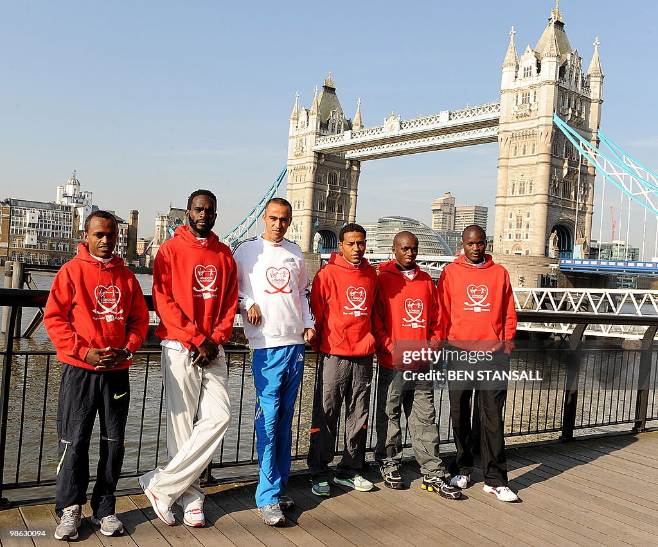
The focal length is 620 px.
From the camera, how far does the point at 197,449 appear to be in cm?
307

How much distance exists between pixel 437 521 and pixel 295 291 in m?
1.46

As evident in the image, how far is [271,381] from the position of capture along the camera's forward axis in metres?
3.27

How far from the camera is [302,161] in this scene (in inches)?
2724

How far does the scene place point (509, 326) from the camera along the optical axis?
3.83 m

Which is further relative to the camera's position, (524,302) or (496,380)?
(524,302)

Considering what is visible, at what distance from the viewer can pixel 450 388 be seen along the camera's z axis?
397cm

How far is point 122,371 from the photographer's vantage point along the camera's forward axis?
2.96 meters

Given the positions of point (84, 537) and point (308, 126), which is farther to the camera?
point (308, 126)

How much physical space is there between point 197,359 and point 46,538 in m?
1.03

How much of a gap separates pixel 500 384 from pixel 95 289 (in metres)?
2.46

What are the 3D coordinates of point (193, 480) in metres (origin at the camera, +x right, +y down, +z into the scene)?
(-0.68, 1.03, 3.09)

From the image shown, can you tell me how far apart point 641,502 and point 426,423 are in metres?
1.44

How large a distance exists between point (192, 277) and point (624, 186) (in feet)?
144

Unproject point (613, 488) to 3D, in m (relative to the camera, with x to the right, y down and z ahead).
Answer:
(1.89, 1.43, 4.09)

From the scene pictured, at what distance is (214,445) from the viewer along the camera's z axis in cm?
311

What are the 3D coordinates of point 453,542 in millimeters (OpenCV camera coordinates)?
(621, 1339, 3080)

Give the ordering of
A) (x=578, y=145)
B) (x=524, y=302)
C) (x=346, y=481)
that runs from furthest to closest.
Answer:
(x=578, y=145), (x=524, y=302), (x=346, y=481)

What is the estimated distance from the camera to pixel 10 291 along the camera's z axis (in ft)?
10.1

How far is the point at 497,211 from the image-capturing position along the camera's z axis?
153ft

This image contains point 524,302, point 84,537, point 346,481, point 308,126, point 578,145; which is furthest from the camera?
point 308,126

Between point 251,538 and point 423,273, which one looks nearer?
point 251,538

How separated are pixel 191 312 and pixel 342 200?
6700 centimetres
